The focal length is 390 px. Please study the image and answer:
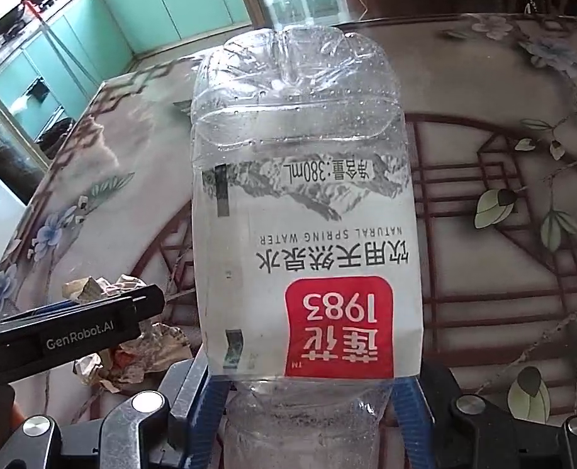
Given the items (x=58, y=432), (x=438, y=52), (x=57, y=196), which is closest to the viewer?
(x=58, y=432)

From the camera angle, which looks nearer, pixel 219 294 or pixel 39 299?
pixel 219 294

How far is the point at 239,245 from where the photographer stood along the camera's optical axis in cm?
8.8

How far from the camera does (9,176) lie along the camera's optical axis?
1.662 meters

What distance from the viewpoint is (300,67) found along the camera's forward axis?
0.094 m

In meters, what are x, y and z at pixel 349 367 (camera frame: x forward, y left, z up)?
(0.081, -0.013, -0.029)

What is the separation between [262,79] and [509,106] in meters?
0.300

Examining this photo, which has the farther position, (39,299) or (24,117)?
(24,117)

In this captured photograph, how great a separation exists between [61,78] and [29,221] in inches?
76.96

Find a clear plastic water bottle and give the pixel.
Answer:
(304, 207)

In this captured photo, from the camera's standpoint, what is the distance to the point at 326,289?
0.082m

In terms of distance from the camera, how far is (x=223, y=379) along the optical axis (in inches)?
3.51

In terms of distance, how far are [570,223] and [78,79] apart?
2396 millimetres

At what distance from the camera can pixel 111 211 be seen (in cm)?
36.6

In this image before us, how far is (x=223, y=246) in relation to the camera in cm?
8.9

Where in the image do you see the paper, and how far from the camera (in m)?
[140, 352], 0.229 m

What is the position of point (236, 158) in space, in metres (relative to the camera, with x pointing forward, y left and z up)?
(0.089, 0.012, 0.018)

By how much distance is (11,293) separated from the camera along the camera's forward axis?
348 mm
